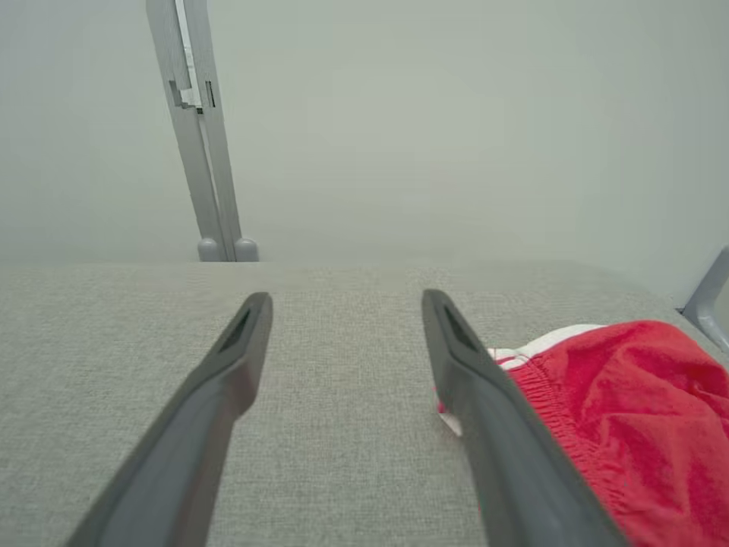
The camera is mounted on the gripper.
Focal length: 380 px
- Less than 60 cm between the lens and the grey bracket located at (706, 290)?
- No.
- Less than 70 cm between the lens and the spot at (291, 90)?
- Yes.
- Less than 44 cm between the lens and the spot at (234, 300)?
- Yes.
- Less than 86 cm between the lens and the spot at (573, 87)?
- Yes.
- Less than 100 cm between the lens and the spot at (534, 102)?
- Yes.
